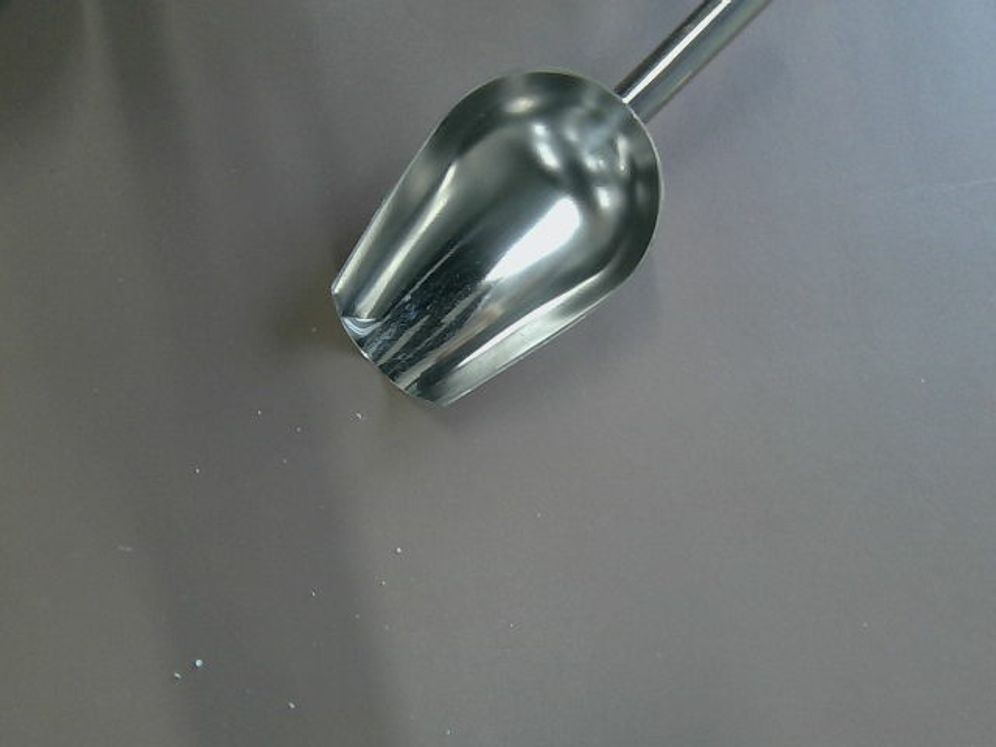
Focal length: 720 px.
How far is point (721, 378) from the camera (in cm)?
33.0
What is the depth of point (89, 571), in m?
0.32
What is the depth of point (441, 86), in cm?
32.1
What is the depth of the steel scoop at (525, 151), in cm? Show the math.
True size ≈ 9.3 cm
Endpoints: (459, 101), (648, 243)
Size in pixels = √((648 − 459)² + (243 − 101)²) = 236 px
Depth = focal length × true size ÷ size in pixels = 720 × 9.3 ÷ 236 = 28.4 cm
